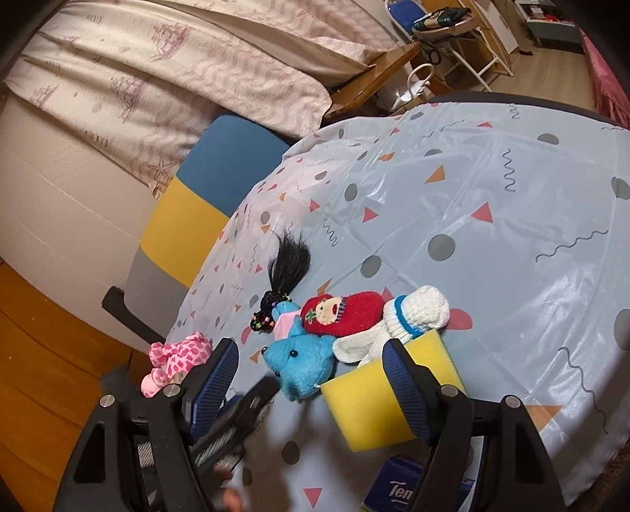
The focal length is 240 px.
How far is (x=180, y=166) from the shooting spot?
0.94m

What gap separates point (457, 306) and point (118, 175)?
4.640ft

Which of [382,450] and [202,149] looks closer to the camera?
[382,450]

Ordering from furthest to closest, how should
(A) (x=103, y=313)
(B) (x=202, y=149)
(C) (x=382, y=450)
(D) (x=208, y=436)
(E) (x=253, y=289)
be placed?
(A) (x=103, y=313), (B) (x=202, y=149), (E) (x=253, y=289), (C) (x=382, y=450), (D) (x=208, y=436)

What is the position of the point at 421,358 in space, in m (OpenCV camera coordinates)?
(0.071, 0.053, 0.135)

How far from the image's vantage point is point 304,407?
251mm

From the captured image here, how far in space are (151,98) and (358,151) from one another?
0.96 meters

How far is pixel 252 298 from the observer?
475 mm

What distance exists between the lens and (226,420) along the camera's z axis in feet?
0.43

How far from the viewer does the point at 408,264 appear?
0.24 metres

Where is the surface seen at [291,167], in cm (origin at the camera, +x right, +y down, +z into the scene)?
(-4.7, -28.1, 58.9)

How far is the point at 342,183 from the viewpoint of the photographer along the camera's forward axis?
1.256 feet

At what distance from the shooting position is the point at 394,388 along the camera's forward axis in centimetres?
9.6

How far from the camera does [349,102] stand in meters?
0.62

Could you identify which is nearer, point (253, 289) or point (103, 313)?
point (253, 289)

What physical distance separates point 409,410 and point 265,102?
3.373 ft

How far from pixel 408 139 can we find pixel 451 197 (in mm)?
175
